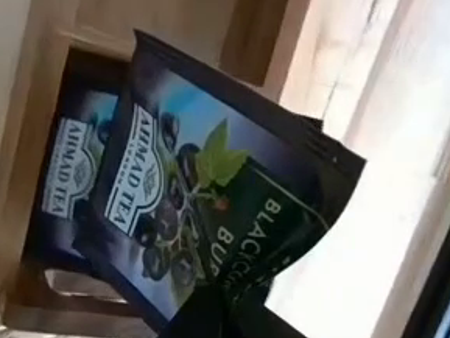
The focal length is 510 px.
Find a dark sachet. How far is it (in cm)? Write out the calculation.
Location: (225, 184)
Endpoints: (142, 307), (255, 93)
Size in the image = sqrt((255 - 142)^2 + (307 - 93)^2) = 242 px
Physical size: about 5.5 cm
Depth = focal length * physical size / size in the image = 510 * 5.5 / 242 = 11.6 cm
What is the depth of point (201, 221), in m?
0.110
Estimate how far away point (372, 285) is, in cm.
27.8
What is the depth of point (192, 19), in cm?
19.3
